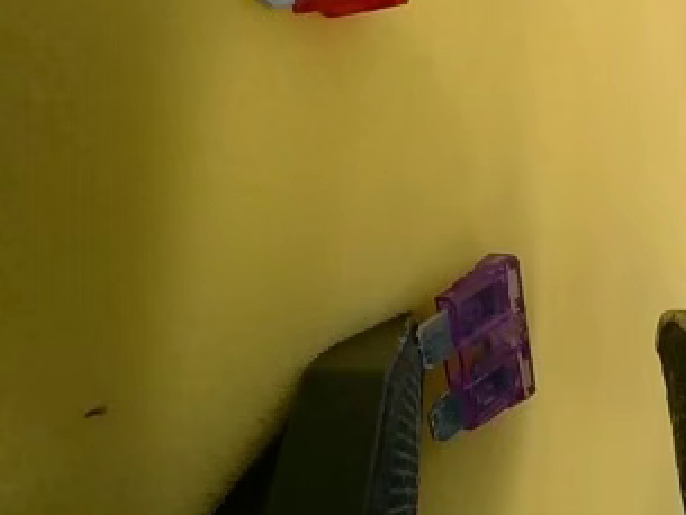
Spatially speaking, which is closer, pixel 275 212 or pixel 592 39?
pixel 275 212

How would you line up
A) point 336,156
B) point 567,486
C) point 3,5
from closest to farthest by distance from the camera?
point 3,5 < point 336,156 < point 567,486

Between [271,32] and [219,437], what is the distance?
3.6 cm

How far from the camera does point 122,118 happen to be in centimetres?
6.7

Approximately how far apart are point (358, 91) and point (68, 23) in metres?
0.04

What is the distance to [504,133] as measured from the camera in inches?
4.76

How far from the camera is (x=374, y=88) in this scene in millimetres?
95

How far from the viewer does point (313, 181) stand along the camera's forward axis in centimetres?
8.5

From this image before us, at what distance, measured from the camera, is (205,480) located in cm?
7.1

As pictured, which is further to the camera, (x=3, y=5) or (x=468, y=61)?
(x=468, y=61)

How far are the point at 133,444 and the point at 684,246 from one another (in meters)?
0.20

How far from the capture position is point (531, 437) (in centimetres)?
12.2

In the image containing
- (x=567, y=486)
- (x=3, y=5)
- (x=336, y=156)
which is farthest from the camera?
(x=567, y=486)

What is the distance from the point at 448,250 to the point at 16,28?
0.06 meters

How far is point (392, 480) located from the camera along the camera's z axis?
0.232ft

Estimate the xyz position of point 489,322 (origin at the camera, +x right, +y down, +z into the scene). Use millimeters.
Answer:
(16, 7, 94)

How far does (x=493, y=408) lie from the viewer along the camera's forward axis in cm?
9.9

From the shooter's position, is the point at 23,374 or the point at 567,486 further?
the point at 567,486

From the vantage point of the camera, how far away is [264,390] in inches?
3.04

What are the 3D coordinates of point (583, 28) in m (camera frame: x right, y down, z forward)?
(0.042, -0.040, 0.152)

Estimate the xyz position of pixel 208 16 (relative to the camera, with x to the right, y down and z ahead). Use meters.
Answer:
(-0.011, -0.020, 0.075)
